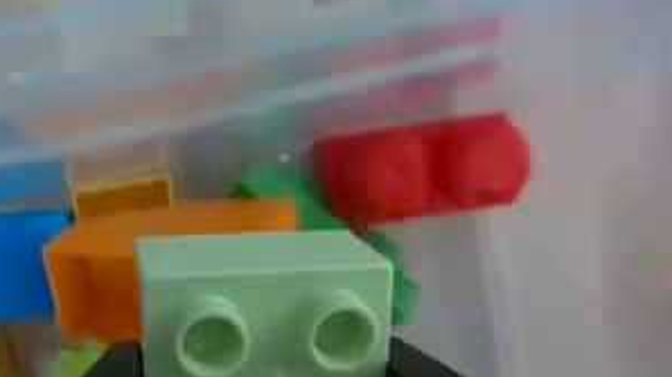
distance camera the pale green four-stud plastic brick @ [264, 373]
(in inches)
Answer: 3.6 inches.
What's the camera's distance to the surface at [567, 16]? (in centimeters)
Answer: 29.1 centimeters.
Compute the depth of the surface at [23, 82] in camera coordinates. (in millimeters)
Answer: 243 millimeters.
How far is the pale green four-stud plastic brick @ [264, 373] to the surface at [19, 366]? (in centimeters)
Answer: 17.9 centimeters.
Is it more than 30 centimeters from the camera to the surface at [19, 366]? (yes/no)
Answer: No.
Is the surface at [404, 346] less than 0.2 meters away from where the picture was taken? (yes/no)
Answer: Yes.
